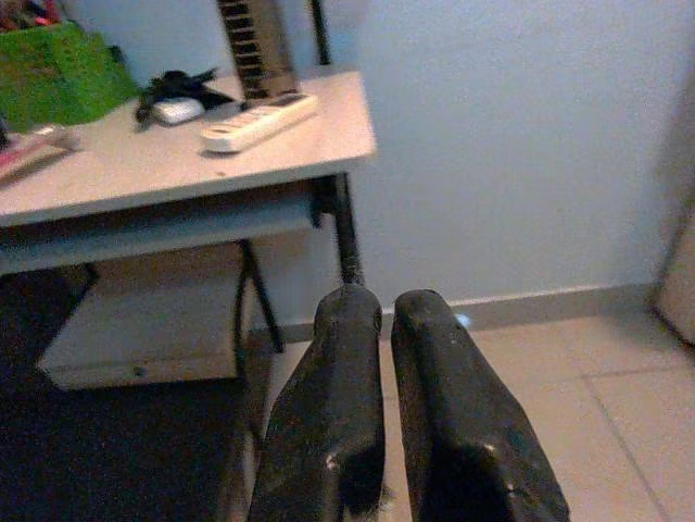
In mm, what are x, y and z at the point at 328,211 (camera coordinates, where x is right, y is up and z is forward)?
(-22, 52, 461)

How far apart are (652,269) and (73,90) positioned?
3.997ft

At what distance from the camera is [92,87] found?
0.646 m

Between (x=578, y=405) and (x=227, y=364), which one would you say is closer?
(x=227, y=364)

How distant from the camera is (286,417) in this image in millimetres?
65

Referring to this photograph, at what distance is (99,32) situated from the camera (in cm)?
70.9

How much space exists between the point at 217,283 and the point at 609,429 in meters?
0.847

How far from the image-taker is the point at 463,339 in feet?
0.249

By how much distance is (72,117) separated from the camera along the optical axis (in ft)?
2.077

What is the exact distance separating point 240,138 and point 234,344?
1.483ft

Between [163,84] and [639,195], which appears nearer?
[163,84]

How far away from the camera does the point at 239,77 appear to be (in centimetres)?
50.0

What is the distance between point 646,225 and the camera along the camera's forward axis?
973mm

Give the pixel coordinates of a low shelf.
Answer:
(140, 321)

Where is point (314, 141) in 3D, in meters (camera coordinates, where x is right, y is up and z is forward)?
(-0.034, 0.114, 0.421)

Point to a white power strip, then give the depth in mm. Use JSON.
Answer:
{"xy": [261, 121], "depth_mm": 444}

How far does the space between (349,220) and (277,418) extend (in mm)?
467

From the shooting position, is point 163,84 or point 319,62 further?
point 319,62

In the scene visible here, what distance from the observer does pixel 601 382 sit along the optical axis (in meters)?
0.979
